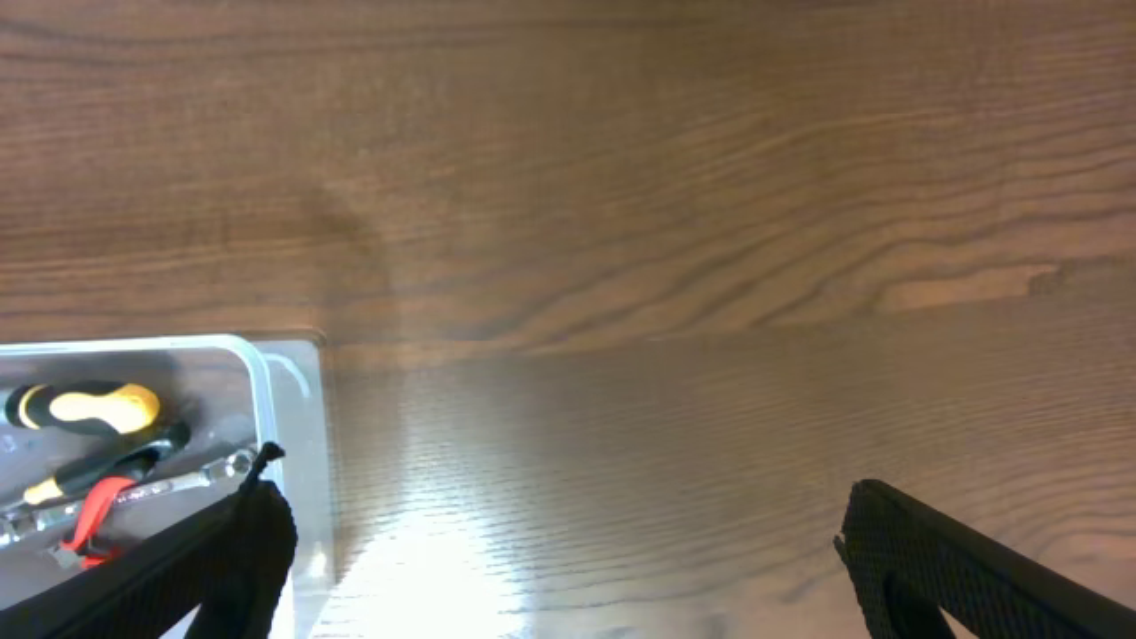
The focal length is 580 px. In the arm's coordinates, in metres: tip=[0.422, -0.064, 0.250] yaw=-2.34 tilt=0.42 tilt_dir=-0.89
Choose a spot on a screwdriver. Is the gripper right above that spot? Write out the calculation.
Screwdriver: at (93, 407)
Spot straight below the gripper: (543, 370)
Gap right in the image ≈ -0.251 m
Gap up in the image ≈ -0.019 m
Image right, in the arm's axes = (cos(yaw), sin(yaw)) = (cos(-2.34), sin(-2.34)) = (-0.696, -0.718)
Image up, in the arm's axes = (-sin(yaw), cos(yaw)) = (0.718, -0.696)
Move = gap right * image right + gap up * image up = -0.251 * (-0.696, -0.718) + (-0.019) * (0.718, -0.696) = (0.161, 0.193) m
Goal = tip + move = (0.422, -0.064) + (0.161, 0.193) = (0.583, 0.129) m
Distance to move = sqrt(0.161^2 + 0.193^2) = 0.251 m
Lined up (within 0.02 m)? 0.251 >= 0.02, so no
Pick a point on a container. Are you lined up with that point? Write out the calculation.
Container: at (242, 387)
Spot straight below the gripper: (543, 370)
Gap right in the image ≈ -0.183 m
Gap up in the image ≈ -0.012 m
Image right, in the arm's axes = (cos(yaw), sin(yaw)) = (cos(-2.34), sin(-2.34)) = (-0.696, -0.718)
Image up, in the arm's axes = (-sin(yaw), cos(yaw)) = (0.718, -0.696)
Move = gap right * image right + gap up * image up = -0.183 * (-0.696, -0.718) + (-0.012) * (0.718, -0.696) = (0.119, 0.140) m
Goal = tip + move = (0.422, -0.064) + (0.119, 0.140) = (0.541, 0.076) m
Distance to move = sqrt(0.119^2 + 0.140^2) = 0.184 m
Lined up (within 0.02 m)? 0.184 >= 0.02, so no
